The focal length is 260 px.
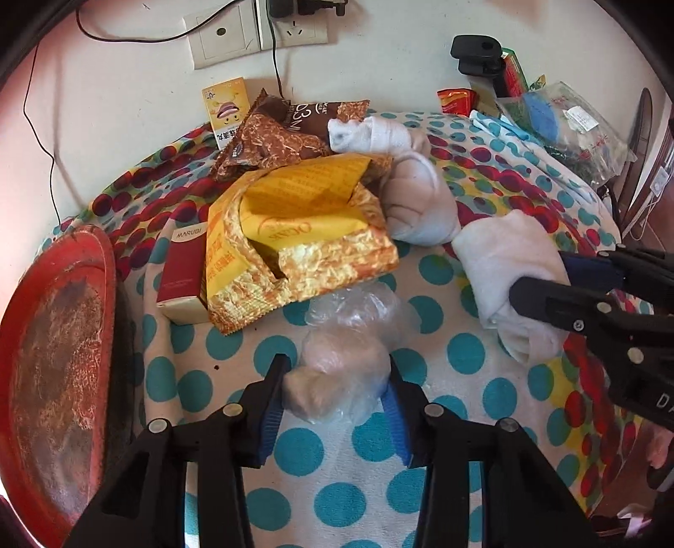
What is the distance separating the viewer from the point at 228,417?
0.070 metres

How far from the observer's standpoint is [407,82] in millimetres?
249

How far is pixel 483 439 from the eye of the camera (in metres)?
0.061

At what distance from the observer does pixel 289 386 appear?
0.094m

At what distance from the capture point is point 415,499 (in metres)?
0.077

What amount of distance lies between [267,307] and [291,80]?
0.943 feet

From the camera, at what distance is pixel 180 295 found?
105 mm

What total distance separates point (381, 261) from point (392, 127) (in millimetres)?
108

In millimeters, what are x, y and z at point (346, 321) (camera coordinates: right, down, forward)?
(6, 13, 109)

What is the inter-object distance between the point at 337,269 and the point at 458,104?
390mm

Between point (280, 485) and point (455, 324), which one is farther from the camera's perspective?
point (455, 324)

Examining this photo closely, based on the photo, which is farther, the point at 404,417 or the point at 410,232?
the point at 410,232

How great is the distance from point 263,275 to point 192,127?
297 mm

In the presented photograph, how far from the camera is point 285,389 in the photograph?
0.309ft

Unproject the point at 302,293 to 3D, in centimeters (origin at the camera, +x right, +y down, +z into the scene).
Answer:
(-0.9, 0.1, 7.7)

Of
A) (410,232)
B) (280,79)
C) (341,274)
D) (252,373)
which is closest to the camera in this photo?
(341,274)

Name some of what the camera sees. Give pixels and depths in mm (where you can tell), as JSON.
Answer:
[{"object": "brown snack wrapper", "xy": [274, 139], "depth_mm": 156}, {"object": "round red tray", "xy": [55, 358]}, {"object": "white wall socket", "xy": [286, 33]}, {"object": "crumpled clear plastic bag", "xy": [341, 362]}, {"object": "dark red box", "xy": [183, 269], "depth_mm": 112}, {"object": "polka-dot cloth", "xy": [337, 497], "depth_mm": 81}]

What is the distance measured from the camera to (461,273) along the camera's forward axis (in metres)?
0.135
